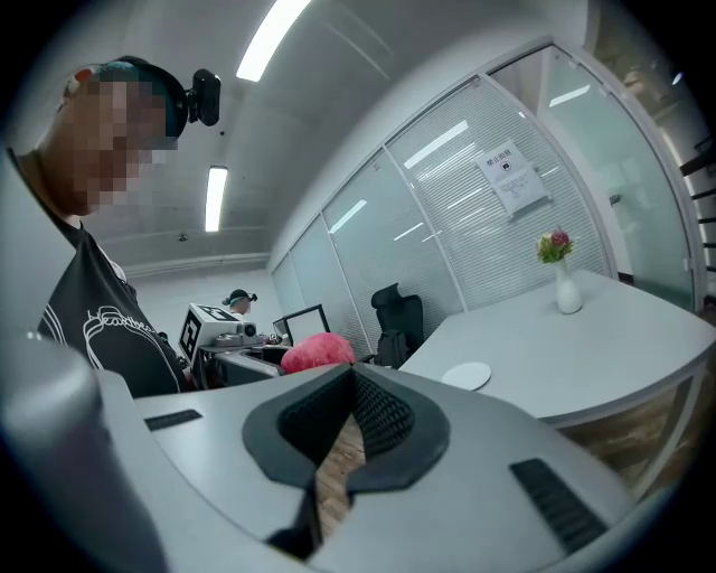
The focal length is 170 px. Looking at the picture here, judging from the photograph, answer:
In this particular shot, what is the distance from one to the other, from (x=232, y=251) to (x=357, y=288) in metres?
3.223

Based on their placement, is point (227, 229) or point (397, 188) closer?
point (397, 188)

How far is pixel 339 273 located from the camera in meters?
2.087

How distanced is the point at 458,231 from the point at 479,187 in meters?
0.361

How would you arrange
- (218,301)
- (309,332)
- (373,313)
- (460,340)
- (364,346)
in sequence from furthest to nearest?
(218,301)
(364,346)
(373,313)
(309,332)
(460,340)

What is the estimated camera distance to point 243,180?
2439mm

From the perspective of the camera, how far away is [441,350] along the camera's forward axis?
721 millimetres

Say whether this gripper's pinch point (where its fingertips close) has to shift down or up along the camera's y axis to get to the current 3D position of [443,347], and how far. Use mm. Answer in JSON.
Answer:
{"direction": "down", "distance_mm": 265}

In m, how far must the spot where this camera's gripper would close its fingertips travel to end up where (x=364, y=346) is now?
2.001

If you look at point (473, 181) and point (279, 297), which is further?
point (279, 297)

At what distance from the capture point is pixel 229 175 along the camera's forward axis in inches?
86.50

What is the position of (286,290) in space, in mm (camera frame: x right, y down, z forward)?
(-1389, 152, 3228)

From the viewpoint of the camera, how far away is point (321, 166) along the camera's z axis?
2.061 metres

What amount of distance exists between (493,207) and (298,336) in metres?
1.964

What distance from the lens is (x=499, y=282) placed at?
97.2 centimetres

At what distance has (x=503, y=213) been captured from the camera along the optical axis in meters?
0.886

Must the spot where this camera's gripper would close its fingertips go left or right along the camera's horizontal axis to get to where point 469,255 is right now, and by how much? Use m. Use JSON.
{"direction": "right", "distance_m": 0.834}

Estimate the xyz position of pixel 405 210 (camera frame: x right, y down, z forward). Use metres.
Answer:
(0.433, -0.636, 1.399)

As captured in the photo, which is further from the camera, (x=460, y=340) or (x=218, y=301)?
(x=218, y=301)

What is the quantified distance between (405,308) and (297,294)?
2156 mm

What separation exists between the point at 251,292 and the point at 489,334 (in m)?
3.975

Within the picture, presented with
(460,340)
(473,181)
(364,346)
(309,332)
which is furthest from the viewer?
(364,346)

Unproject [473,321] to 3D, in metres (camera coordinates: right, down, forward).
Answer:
(0.693, 0.231, 0.870)

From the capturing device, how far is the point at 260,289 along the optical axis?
3502 millimetres

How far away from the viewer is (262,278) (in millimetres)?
3633

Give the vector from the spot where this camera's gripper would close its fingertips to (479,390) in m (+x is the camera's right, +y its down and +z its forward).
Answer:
(0.343, 0.241, 0.250)

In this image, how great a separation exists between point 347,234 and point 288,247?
153.2 centimetres
